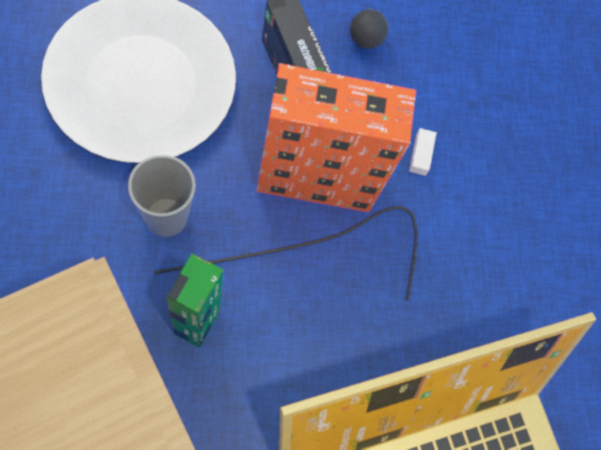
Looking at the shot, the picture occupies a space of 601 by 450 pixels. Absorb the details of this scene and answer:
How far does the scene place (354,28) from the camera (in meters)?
1.026

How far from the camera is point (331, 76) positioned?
0.800 metres

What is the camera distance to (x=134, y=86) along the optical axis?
0.998 metres

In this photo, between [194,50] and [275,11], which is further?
[194,50]

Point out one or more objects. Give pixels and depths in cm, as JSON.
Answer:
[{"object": "cup", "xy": [162, 193], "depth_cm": 93.9}, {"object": "box", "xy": [195, 300], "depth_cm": 72.5}, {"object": "plate", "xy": [138, 78], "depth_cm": 100.2}]

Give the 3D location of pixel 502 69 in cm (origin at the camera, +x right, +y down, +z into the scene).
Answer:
(28.3, -21.7, 107.6)

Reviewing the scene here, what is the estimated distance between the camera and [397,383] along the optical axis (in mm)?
723

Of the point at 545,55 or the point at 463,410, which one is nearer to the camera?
the point at 463,410

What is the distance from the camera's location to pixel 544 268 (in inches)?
38.87

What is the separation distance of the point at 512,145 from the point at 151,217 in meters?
0.497

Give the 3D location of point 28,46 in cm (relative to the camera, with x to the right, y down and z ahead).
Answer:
(-35.4, -23.3, 100.3)

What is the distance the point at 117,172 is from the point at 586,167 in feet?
2.034

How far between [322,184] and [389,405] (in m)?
0.281

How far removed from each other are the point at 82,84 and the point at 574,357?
2.326 feet

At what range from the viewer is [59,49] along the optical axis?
986mm

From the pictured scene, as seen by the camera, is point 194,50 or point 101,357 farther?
point 194,50

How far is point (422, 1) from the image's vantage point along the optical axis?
3.600 ft

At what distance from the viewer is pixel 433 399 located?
801 mm
